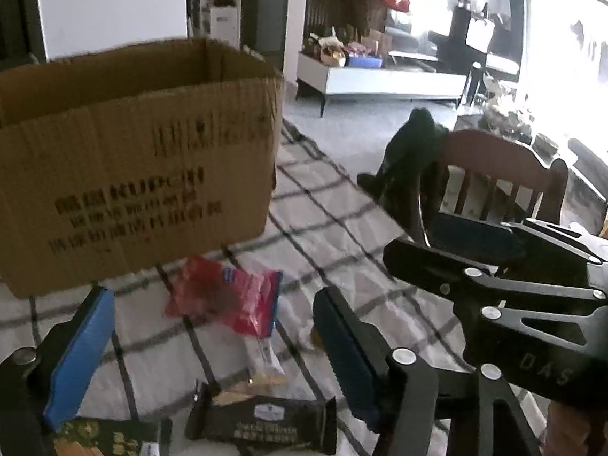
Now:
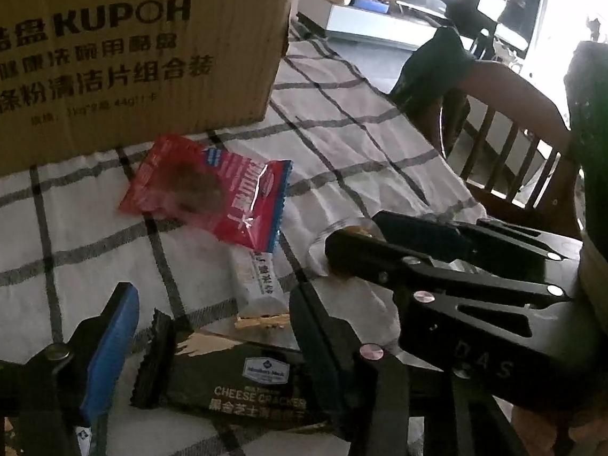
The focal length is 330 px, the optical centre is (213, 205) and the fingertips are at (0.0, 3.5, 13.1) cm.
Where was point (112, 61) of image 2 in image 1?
[152, 212]
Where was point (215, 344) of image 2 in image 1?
[235, 397]
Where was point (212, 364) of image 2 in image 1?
[234, 410]
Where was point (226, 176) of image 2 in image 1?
[237, 288]
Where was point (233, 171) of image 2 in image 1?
[242, 285]
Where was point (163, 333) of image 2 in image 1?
[202, 393]
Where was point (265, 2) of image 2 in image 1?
[256, 158]
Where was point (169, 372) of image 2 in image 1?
[207, 417]
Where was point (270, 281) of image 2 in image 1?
[270, 356]
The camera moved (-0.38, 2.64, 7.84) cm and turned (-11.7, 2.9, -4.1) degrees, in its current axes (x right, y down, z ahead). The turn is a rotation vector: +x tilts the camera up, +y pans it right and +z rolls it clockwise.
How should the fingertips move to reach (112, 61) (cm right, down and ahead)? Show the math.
In image 1: (152, 212)
Lens distortion: too large to triangulate
Depth ~ 14.6 cm
Right of the camera ~ -5.0 cm
Down from the camera ~ -7.1 cm
From the fingertips = (right, down, depth) - fingertips = (-5.0, -7.1, 14.6) - (0.0, 3.5, 13.1) = (-5.0, -10.6, 1.5) cm
Would closing now pinch that exact spot? no
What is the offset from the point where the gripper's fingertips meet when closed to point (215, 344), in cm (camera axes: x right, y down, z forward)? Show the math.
In image 1: (235, 397)
Lens distortion: too large to triangulate
Depth ~ 12.2 cm
Right of the camera ~ 0.0 cm
Down from the camera ~ 5.5 cm
From the fingertips = (right, down, depth) - fingertips = (0.0, 5.5, 12.2) - (0.0, 3.5, 13.1) = (0.0, 2.0, -0.9) cm
Would closing now pinch that exact spot? maybe
